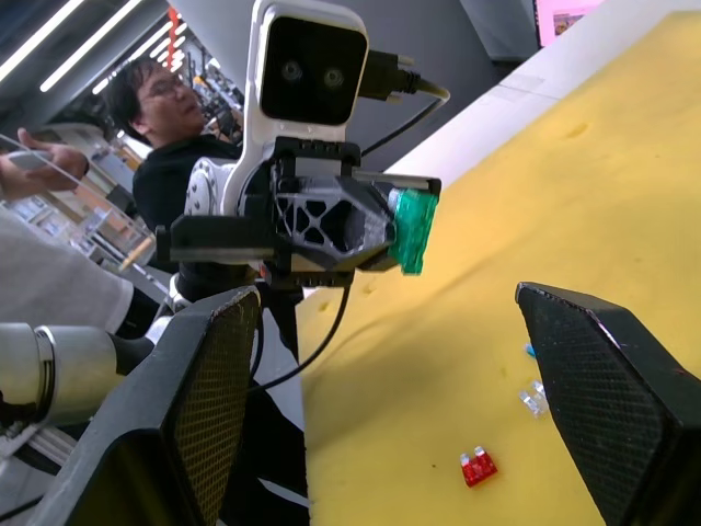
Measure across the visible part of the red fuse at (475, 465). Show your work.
Actual span ~ 1.8 cm
Opposite edges: (462, 473), (490, 457)
Apparent span = sqrt((490 - 462)**2 + (473 - 457)**2) = 32 px
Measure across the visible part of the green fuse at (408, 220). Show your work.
Actual span ~ 1.9 cm
Opposite edges: (398, 262), (415, 191)
Apparent span = sqrt((415 - 398)**2 + (262 - 191)**2) = 73 px
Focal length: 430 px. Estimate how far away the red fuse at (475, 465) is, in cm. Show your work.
Distance from the camera = focal length * actual span / apparent span = 430 * 1.8 / 32 = 24.2 cm
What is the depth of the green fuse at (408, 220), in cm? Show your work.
Distance from the camera = focal length * actual span / apparent span = 430 * 1.9 / 73 = 11.2 cm
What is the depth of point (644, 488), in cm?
6.2
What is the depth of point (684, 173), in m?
0.276
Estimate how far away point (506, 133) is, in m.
0.465
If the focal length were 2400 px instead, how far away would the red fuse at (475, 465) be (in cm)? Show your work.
Distance from the camera = focal length * actual span / apparent span = 2400 * 1.8 / 32 = 135.0 cm
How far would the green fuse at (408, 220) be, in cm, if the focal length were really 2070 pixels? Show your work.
Distance from the camera = focal length * actual span / apparent span = 2070 * 1.9 / 73 = 53.9 cm
